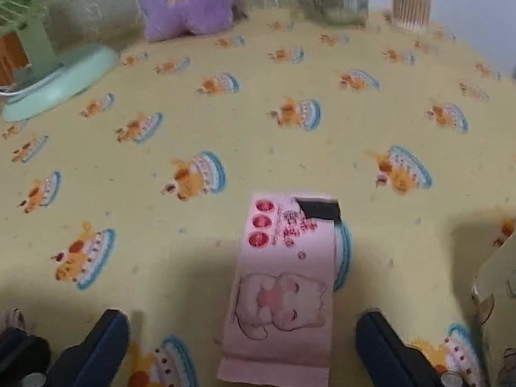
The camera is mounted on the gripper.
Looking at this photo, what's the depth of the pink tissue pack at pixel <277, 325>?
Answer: 11.3 centimeters
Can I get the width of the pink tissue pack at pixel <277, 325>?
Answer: 3.9 centimeters
